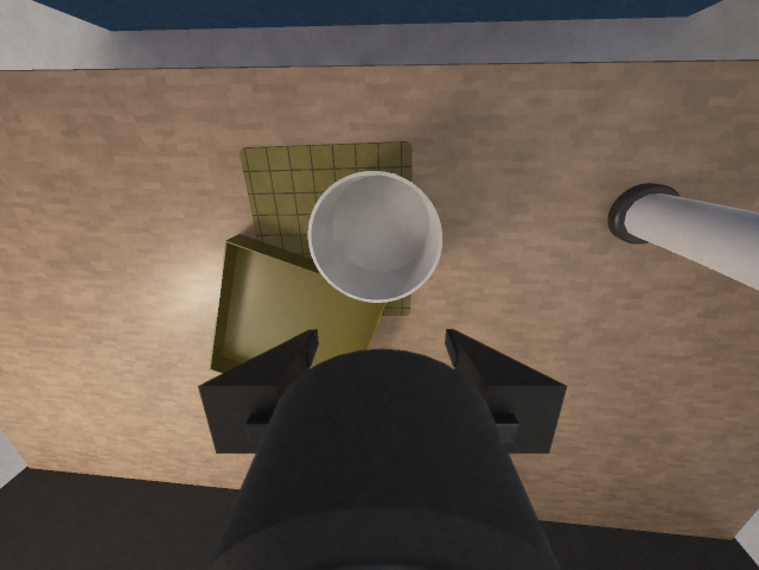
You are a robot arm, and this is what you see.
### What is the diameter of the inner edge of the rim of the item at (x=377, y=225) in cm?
18.0 cm

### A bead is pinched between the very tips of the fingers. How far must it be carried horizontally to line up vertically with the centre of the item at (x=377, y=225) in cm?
4.2 cm

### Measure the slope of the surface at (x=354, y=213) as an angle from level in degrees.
0°

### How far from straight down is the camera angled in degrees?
25°

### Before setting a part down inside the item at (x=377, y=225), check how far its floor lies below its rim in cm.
9.5 cm

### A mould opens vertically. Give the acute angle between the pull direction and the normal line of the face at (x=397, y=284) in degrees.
85°

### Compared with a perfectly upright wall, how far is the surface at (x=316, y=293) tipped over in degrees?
90°

